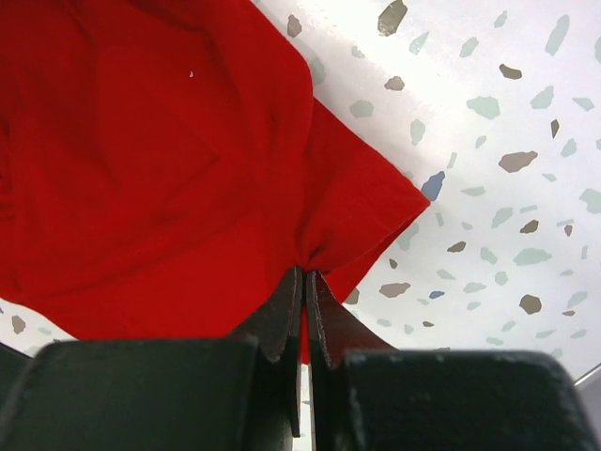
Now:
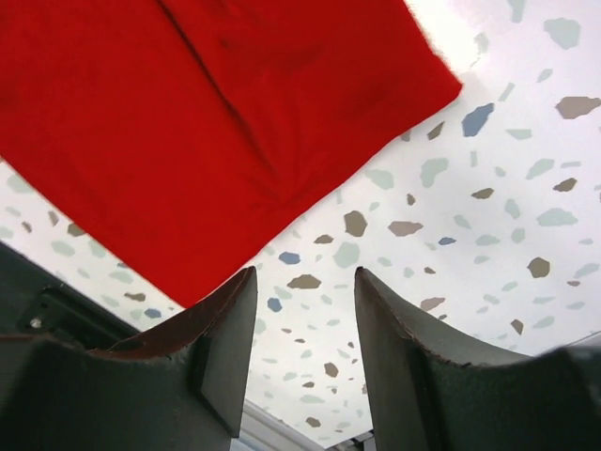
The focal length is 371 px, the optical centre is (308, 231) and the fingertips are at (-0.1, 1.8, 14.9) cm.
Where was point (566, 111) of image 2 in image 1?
[509, 166]
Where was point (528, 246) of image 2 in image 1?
[513, 286]
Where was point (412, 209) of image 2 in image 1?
[397, 272]
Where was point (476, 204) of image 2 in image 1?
[453, 257]
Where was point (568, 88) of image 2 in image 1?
[505, 148]
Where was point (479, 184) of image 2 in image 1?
[451, 240]
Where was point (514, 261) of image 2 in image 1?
[505, 303]
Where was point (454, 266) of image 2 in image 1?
[450, 316]
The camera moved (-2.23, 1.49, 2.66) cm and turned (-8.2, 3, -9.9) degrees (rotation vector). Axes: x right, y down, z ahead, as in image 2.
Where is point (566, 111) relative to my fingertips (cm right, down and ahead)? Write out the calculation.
In image 1: (509, 166)
Lens distortion: small
Corrected for the turn = (509, 166) rotated by (8.2, -3, 9.9) degrees = (503, 147)
Shift in x = 503 - 566 = -63 px
Pixels from centre = 503 - 308 = 195 px
Depth = (focal length * move right - pixels from centre * move ahead) / shift = (371 * (-2.23) - 195 * 2.66) / (-63) = (-827.33 - 518.7) / (-63) = -1346.03 / (-63) = 21.4 cm
Right of the camera: about 15.2 cm
Down from the camera: about -7.0 cm
Offset = (right, down, depth) - fingertips = (15.2, -7.0, 21.4) - (-0.1, 1.8, 14.9) = (15.3, -8.8, 6.5) cm
If I closed now, would that point be between the fingertips? no
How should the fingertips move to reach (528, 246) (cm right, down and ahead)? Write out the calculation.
In image 1: (513, 286)
Lens distortion: small
Corrected for the turn = (513, 286) rotated by (8.2, -3, 9.9) degrees = (478, 263)
Shift in x = 478 - 528 = -50 px
Pixels from centre = 478 - 308 = 170 px
Depth = (focal length * move right - pixels from centre * move ahead) / shift = (371 * (-2.23) - 170 * 2.66) / (-50) = (-827.33 - 452.2) / (-50) = -1279.53 / (-50) = 25.6 cm
Right of the camera: about 15.4 cm
Down from the camera: about 1.1 cm
Offset = (right, down, depth) - fingertips = (15.4, 1.1, 25.6) - (-0.1, 1.8, 14.9) = (15.5, -0.7, 10.7) cm
If I closed now, would that point be between the fingertips? no
